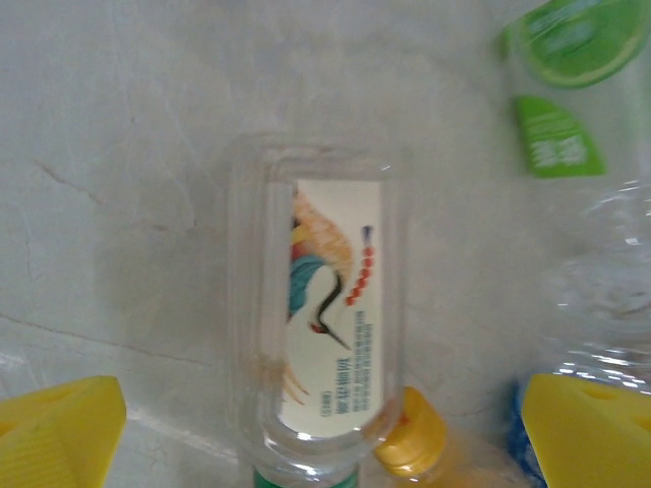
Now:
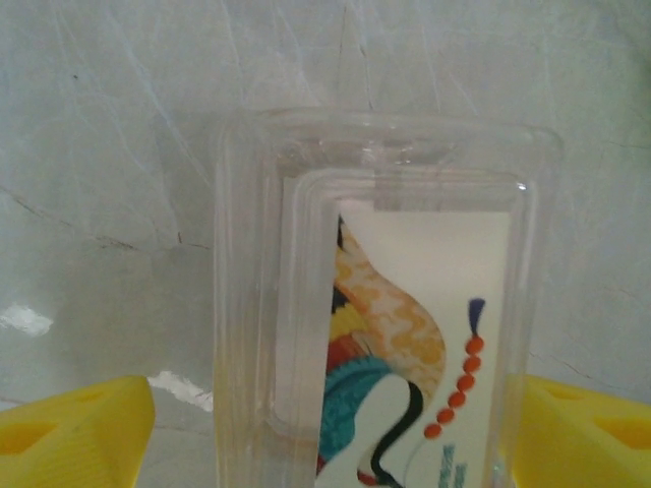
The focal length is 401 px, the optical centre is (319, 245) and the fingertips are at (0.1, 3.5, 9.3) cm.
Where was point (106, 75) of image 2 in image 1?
[151, 118]
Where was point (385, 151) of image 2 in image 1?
[319, 153]
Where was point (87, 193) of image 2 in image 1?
[137, 193]
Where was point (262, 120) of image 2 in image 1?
[255, 138]
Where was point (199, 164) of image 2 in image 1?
[209, 173]
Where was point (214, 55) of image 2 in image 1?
[219, 104]
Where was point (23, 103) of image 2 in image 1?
[100, 135]
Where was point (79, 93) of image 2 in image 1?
[135, 129]
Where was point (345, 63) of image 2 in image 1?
[301, 108]
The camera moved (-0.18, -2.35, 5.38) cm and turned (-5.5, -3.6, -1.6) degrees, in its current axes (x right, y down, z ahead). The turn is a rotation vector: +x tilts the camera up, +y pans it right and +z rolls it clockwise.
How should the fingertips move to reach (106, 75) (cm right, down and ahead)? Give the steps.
In image 1: (151, 118)
Lens distortion: small
Corrected for the turn = (151, 118) rotated by (5.5, 3.6, 1.6) degrees = (179, 73)
Shift in x = 179 - 106 = 73 px
Pixels from centre = 179 - 319 = -140 px
Depth = (focal length × move right - pixels from centre × move ahead) / shift = (401 × (-0.18) - (-140) × 5.38) / 73 = (-72.18 - (-753.2)) / 73 = 681.02 / 73 = 9.3 cm
Right of the camera = (x - centre x) × depth / focal length = (106 - 319) × 9.3 / 401 = -4.9 cm
Down from the camera = (y - centre y) × depth / focal length = (75 - 245) × 9.3 / 401 = -3.9 cm
From the fingertips = (right, down, depth) - fingertips = (-4.9, -3.9, 9.3) - (0.1, 3.5, 9.3) = (-5.0, -7.4, 0.0) cm
If I closed now, would that point be between the fingertips? no
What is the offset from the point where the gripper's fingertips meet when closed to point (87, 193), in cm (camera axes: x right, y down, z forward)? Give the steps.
In image 1: (137, 193)
Lens distortion: small
Corrected for the turn = (137, 193) rotated by (5.5, 3.6, 1.6) degrees = (166, 150)
Shift in x = 166 - 87 = 79 px
Pixels from centre = 166 - 319 = -153 px
Depth = (focal length × move right - pixels from centre × move ahead) / shift = (401 × (-0.18) - (-153) × 5.38) / 79 = (-72.18 - (-823.14)) / 79 = 750.96 / 79 = 9.5 cm
Right of the camera = (x - centre x) × depth / focal length = (87 - 319) × 9.5 / 401 = -5.5 cm
Down from the camera = (y - centre y) × depth / focal length = (193 - 245) × 9.5 / 401 = -1.2 cm
From the fingertips = (right, down, depth) - fingertips = (-5.5, -1.2, 9.5) - (0.1, 3.5, 9.3) = (-5.6, -4.7, 0.2) cm
If I closed now, would that point be between the fingertips? no
